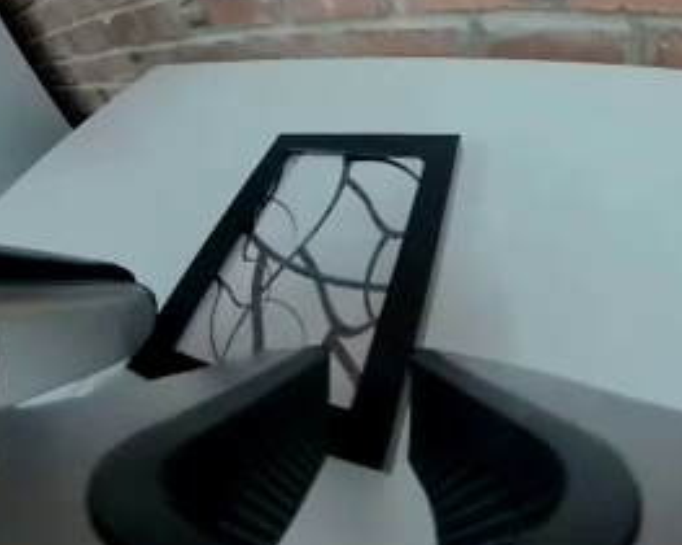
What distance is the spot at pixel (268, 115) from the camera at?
about 270 mm

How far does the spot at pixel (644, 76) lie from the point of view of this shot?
about 182 mm

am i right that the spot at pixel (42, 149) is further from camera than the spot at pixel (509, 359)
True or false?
true

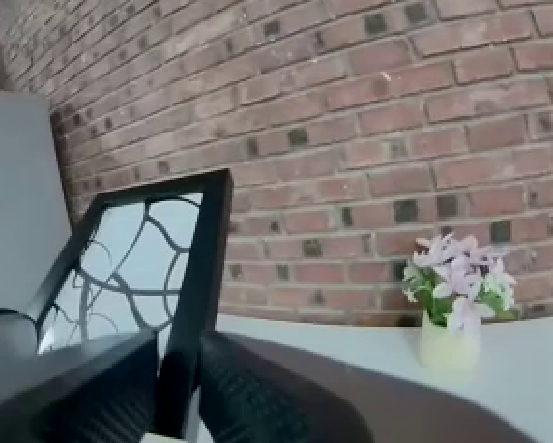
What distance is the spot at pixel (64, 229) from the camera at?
about 784 mm

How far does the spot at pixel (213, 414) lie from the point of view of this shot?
about 103 mm

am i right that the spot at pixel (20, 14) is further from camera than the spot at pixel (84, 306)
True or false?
true

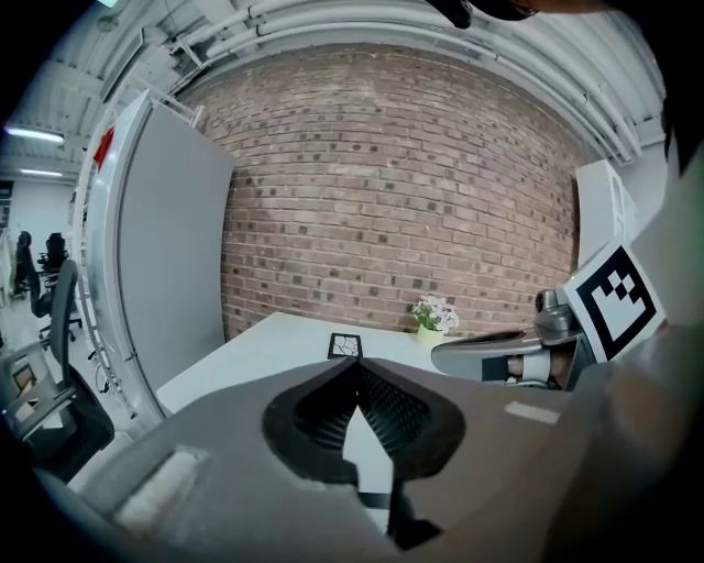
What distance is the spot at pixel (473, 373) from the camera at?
about 116 mm

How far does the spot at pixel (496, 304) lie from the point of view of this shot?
about 690 mm

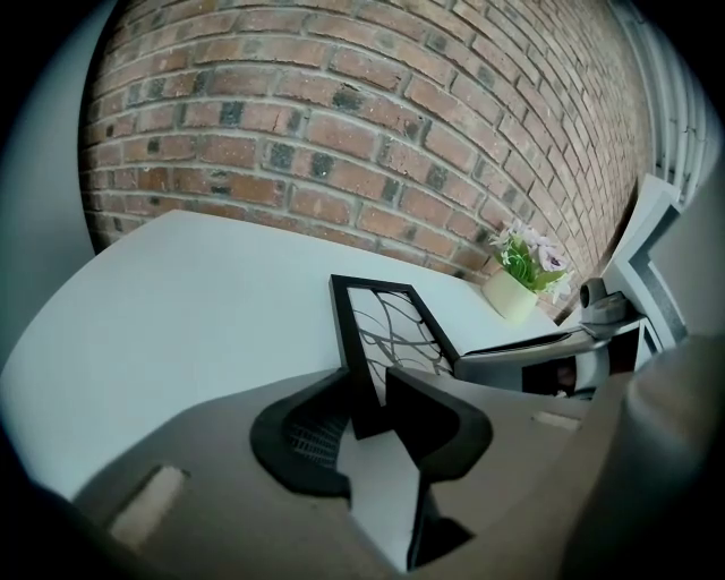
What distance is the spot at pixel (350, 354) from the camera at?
about 126 mm

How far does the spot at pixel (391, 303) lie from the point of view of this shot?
about 189 mm

